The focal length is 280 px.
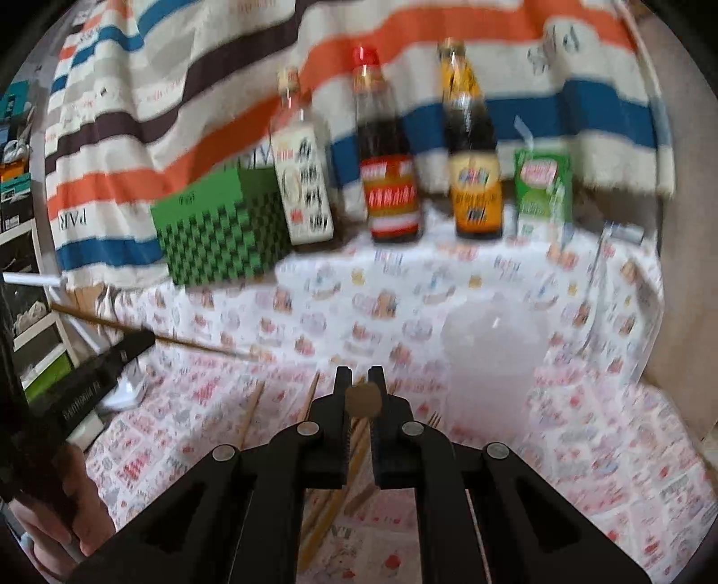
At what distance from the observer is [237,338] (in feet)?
1.29

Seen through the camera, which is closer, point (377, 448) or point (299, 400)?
point (377, 448)

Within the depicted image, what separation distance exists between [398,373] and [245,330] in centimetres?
22.8

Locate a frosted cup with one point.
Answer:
(492, 355)

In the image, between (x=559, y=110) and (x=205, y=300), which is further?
(x=205, y=300)

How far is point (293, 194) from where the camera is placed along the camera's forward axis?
31.2cm

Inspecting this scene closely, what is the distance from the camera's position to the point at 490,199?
25.7 centimetres

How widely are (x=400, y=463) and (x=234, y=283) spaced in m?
0.34

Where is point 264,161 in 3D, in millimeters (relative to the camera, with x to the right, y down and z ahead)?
(-151, -226, 383)

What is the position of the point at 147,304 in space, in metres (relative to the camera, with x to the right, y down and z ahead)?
(-0.404, 0.003, 0.414)

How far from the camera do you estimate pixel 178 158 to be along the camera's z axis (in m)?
0.32

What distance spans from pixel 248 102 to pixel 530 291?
0.46 meters

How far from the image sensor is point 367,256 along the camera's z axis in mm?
304

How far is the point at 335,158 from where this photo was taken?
0.32 metres

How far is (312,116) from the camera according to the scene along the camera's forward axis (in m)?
0.27

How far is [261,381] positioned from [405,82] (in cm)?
43.7

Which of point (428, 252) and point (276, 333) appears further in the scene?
point (276, 333)

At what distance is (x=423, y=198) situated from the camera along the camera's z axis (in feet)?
1.20
